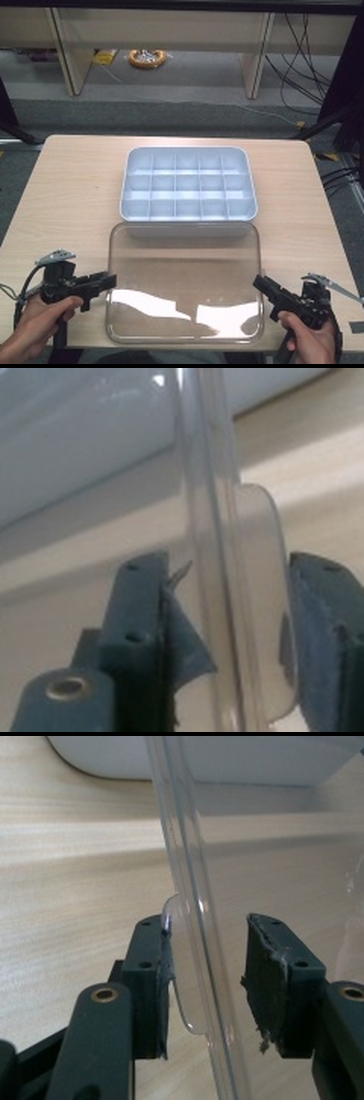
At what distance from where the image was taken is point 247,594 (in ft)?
0.311

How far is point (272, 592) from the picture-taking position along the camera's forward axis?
0.314 ft

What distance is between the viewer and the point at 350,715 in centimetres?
7.3

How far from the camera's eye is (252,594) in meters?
0.095

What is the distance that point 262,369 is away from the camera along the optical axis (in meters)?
0.225

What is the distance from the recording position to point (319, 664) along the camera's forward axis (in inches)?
3.17

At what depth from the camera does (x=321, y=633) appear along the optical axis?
0.080m

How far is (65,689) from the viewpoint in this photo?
0.230 ft
